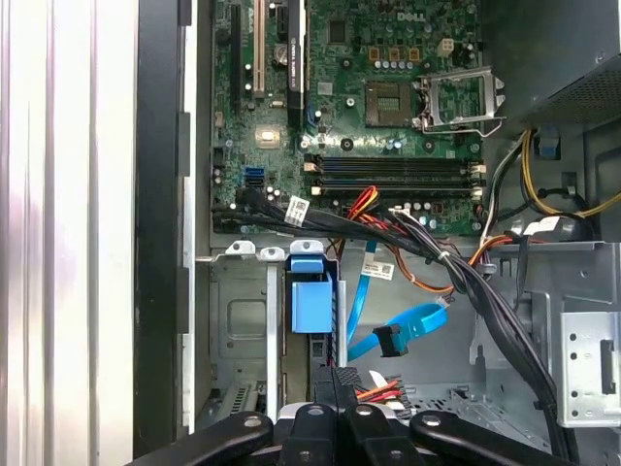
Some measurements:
Question: What's the distance to the motherboard at (x=387, y=117) from the camera position? Round it.
Answer: 35 cm

Question: Please compute the straight-line distance between the motherboard at (x=387, y=117) and the surface at (x=250, y=428). Round it.
Answer: 31 cm

Question: What's the depth to the surface at (x=86, y=216)? Round it.
Answer: 35 cm

Question: What's the distance from my viewpoint to the surface at (x=360, y=406)? Round it.
Answer: 12 cm

Question: The surface at (x=616, y=349) — depth? Round it.
Answer: 20 cm

